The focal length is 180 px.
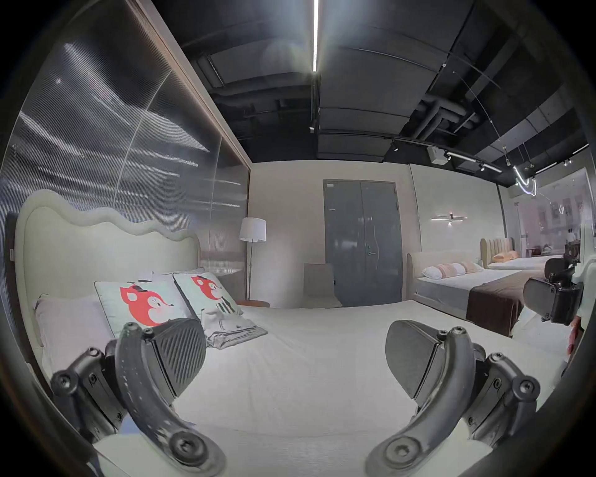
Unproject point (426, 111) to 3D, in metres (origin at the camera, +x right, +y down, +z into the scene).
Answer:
(2.432, -2.403, 2.186)

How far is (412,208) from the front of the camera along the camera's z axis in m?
2.959

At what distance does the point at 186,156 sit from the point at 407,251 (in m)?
3.606

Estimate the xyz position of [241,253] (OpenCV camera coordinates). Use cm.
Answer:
(-93.2, 24.9, 278.7)

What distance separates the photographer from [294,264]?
117.00 inches

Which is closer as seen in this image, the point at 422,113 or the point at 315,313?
the point at 315,313

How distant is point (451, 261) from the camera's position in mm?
2519

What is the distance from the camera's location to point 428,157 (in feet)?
10.045

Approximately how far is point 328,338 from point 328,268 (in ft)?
4.710

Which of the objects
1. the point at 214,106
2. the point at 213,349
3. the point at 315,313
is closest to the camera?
the point at 213,349

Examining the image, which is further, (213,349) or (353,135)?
(353,135)

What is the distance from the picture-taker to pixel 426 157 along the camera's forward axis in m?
3.064

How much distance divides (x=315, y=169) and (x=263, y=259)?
190.4 centimetres

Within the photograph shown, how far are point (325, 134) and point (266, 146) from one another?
1396mm

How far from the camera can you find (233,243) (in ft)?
8.279

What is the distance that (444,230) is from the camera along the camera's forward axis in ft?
9.304

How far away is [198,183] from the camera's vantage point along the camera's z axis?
5.278ft

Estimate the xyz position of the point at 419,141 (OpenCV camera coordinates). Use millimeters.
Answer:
(2059, -1657, 2252)

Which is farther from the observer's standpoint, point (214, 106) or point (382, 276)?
point (382, 276)

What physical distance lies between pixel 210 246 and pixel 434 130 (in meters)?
5.032

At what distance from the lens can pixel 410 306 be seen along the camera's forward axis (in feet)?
3.868

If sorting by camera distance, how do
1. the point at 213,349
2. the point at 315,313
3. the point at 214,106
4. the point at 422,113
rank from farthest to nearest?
the point at 422,113
the point at 214,106
the point at 315,313
the point at 213,349

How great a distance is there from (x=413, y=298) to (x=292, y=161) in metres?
3.371
